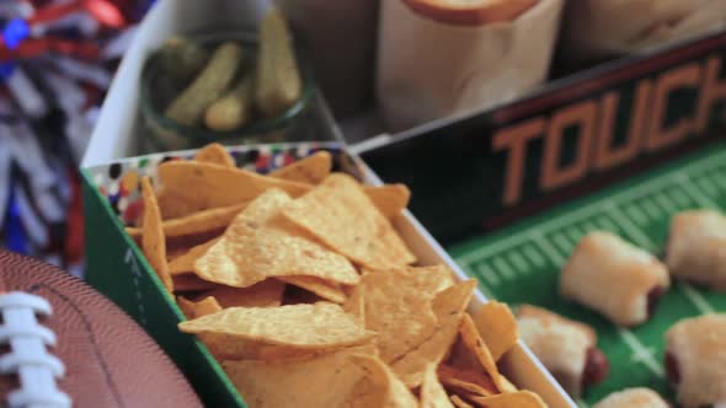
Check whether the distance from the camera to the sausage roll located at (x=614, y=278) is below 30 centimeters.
No

